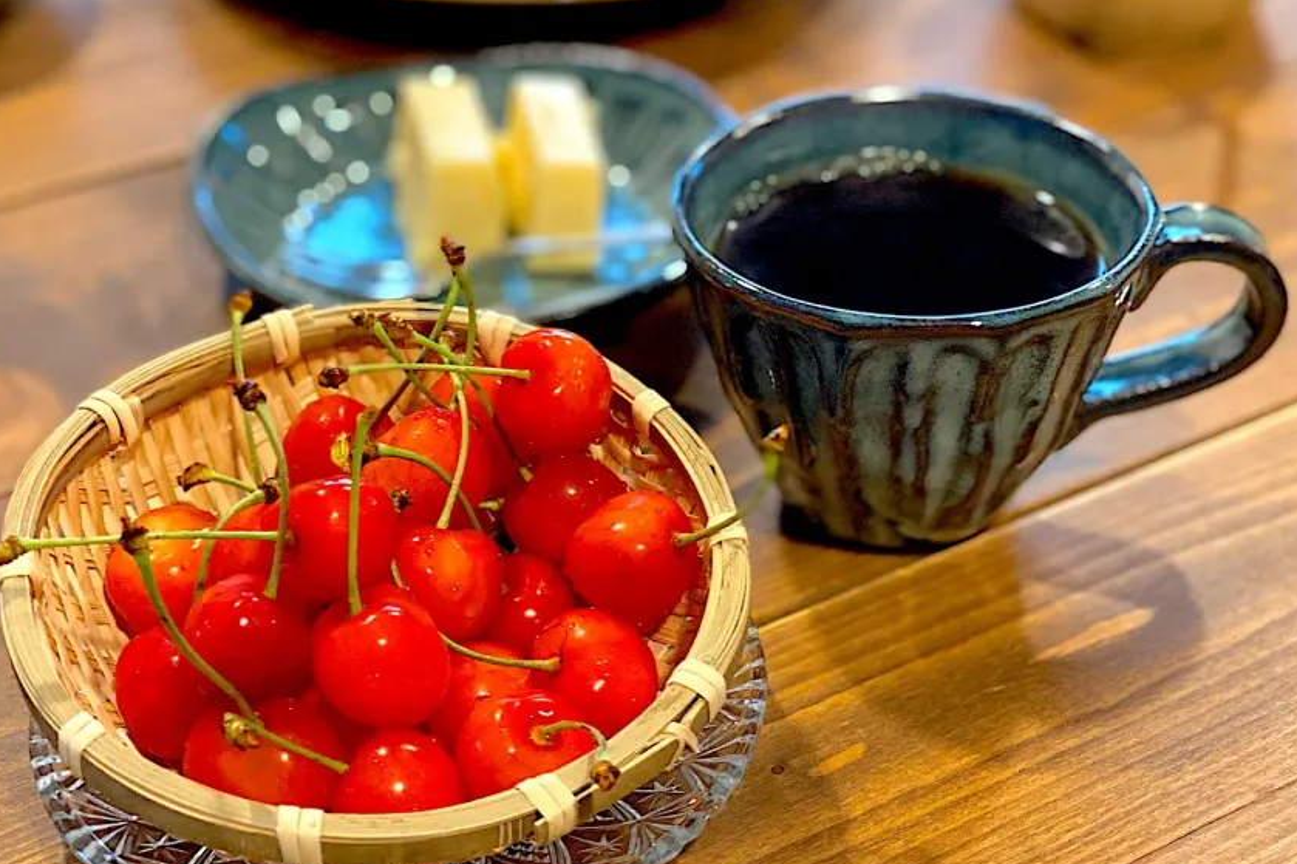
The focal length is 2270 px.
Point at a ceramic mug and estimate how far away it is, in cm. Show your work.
Location: (953, 371)
Endpoints: (707, 329), (1282, 297)
Apparent size = sqrt((1282 - 707)**2 + (329 - 297)**2) = 576 px
Physical size ~ 11.4 cm
Distance from the camera = focal length * physical size / apparent size = 2270 * 11.4 / 576 = 44.9 cm
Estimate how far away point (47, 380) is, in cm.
52.4
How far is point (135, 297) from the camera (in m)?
0.55
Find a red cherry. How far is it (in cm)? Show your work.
Location: (266, 758)
Endpoints: (183, 753), (340, 758)
Apparent size = sqrt((340 - 183)**2 + (758 - 753)**2) = 157 px
Physical size ~ 2.6 cm
Distance from the camera = focal length * physical size / apparent size = 2270 * 2.6 / 157 = 37.6 cm
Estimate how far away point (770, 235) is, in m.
0.48
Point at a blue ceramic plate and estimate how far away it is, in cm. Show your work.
Location: (345, 198)
Endpoints: (197, 203), (730, 119)
Apparent size = sqrt((730 - 197)**2 + (203 - 119)**2) = 540 px
Physical size ~ 14.2 cm
Distance from the camera = focal length * physical size / apparent size = 2270 * 14.2 / 540 = 59.7 cm
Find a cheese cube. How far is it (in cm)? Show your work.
Location: (445, 170)
Endpoints: (436, 70), (447, 275)
Apparent size = sqrt((447 - 436)**2 + (275 - 70)**2) = 205 px
Physical size ~ 5.3 cm
Distance from the camera = focal length * physical size / apparent size = 2270 * 5.3 / 205 = 58.7 cm
